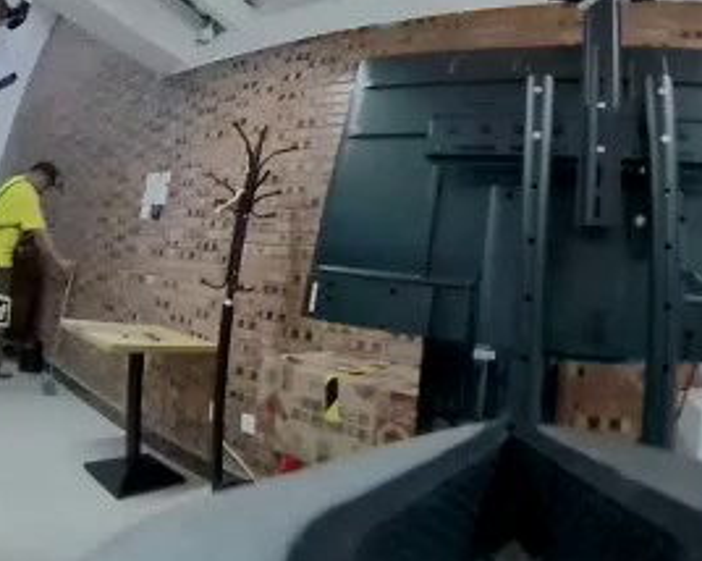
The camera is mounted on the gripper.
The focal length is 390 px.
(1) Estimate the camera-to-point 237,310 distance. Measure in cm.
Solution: 201.6
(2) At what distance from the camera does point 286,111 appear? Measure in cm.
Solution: 200.8
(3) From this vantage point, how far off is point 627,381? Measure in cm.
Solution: 107.5
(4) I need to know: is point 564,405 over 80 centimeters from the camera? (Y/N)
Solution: Y
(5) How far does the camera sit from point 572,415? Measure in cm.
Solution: 116.5
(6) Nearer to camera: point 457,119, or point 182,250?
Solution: point 457,119
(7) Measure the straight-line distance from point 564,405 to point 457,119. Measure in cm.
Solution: 102.7
